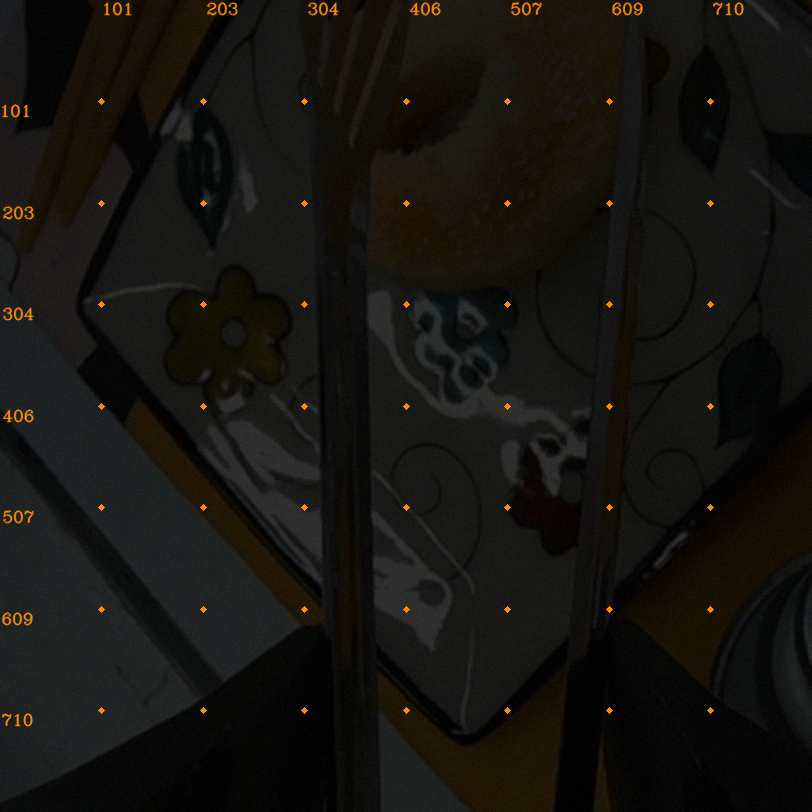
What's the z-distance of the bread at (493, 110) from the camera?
Around 23.5 centimetres.
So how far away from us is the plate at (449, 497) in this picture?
Around 29.2 centimetres.
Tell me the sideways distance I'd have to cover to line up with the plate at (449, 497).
1.0 centimetres to the left.
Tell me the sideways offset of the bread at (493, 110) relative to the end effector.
0.4 centimetres to the right.
